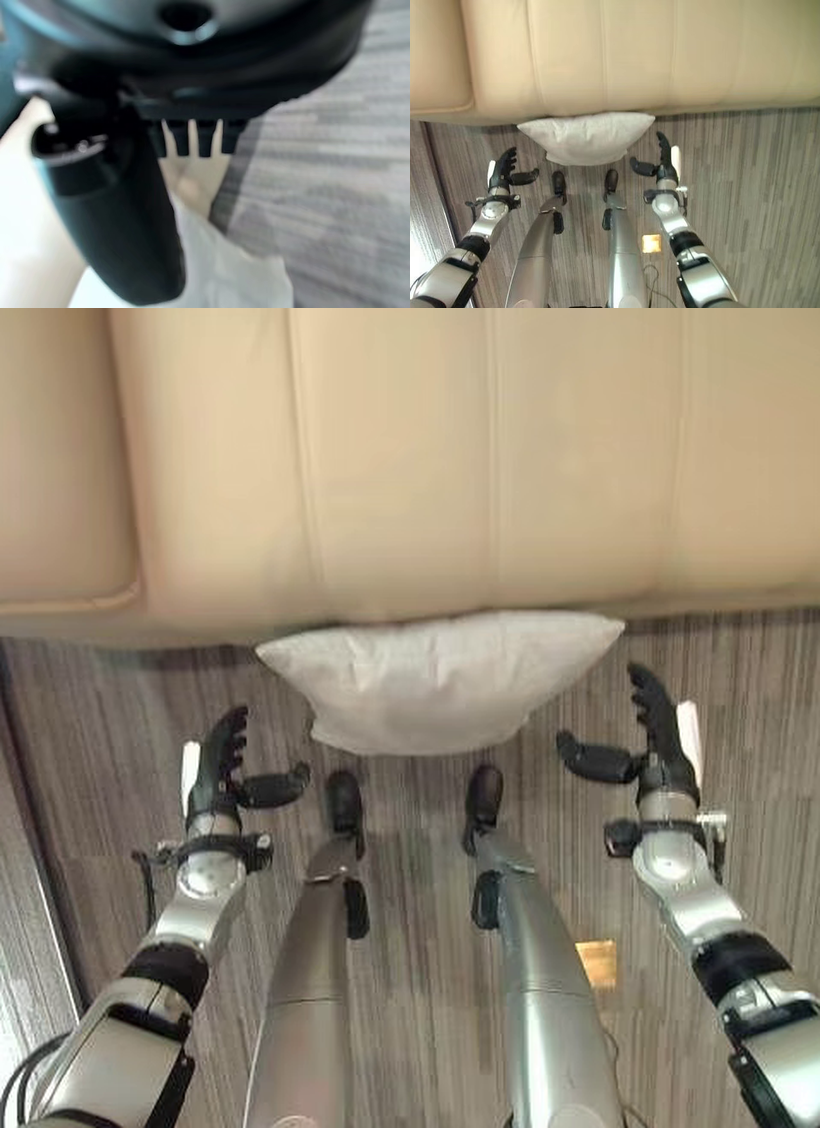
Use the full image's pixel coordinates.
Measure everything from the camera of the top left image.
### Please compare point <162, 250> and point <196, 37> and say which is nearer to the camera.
point <196, 37>

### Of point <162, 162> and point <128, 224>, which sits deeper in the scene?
point <162, 162>

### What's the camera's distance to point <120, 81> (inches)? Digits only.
2.0

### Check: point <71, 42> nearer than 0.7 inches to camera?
no

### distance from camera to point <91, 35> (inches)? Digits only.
1.6

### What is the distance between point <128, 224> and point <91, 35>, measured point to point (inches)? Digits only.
2.0

